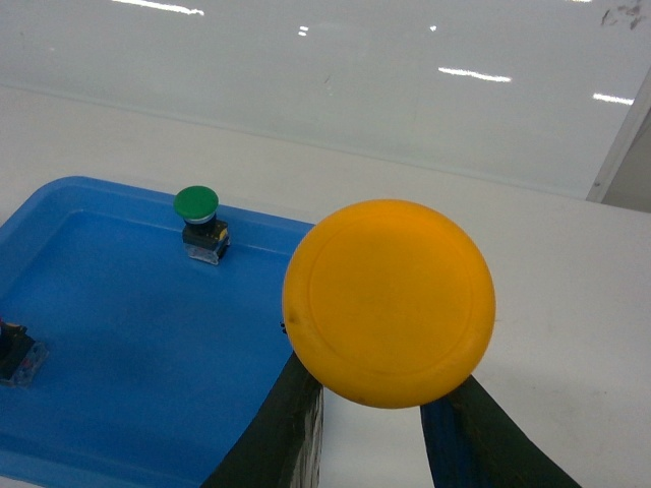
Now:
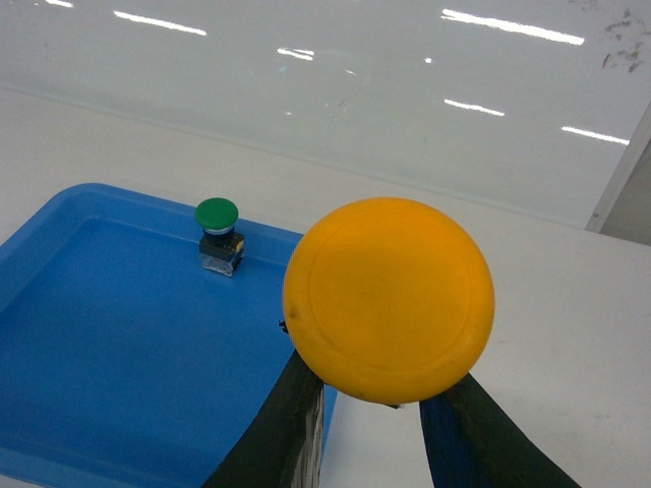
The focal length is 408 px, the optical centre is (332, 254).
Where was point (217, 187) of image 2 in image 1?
[201, 173]
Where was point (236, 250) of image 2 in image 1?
[219, 239]
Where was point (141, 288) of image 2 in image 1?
[128, 281]
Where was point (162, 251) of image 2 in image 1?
[148, 242]
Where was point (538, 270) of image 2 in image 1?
[536, 245]
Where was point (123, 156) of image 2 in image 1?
[107, 145]
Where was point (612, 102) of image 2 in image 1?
[614, 61]
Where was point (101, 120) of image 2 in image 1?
[83, 109]
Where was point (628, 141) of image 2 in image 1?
[631, 101]
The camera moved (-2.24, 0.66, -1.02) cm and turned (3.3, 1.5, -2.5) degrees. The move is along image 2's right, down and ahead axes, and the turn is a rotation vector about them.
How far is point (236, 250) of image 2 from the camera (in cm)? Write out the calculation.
Same point in image 1: (219, 239)
Lens distortion: small
Corrected for the turn = (219, 239) rotated by (-3.3, -1.5, 2.5) degrees = (208, 257)
Parallax in x = 208 - 236 = -28 px
Pixels from centre = 208 - 332 = -124 px
Depth = (focal length * move right - pixels from centre * move ahead) / parallax = (408 * (-2.24) - (-124) * (-1.02)) / (-28) = (-913.92 - 126.48) / (-28) = -1040.4 / (-28) = 37.2 cm
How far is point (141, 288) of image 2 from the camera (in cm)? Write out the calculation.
Same point in image 1: (128, 281)
Lens distortion: small
Corrected for the turn = (128, 281) rotated by (-3.3, -1.5, 2.5) degrees = (112, 296)
Parallax in x = 112 - 141 = -29 px
Pixels from centre = 112 - 332 = -220 px
Depth = (focal length * move right - pixels from centre * move ahead) / parallax = (408 * (-2.24) - (-220) * (-1.02)) / (-29) = (-913.92 - 224.4) / (-29) = -1138.32 / (-29) = 39.3 cm
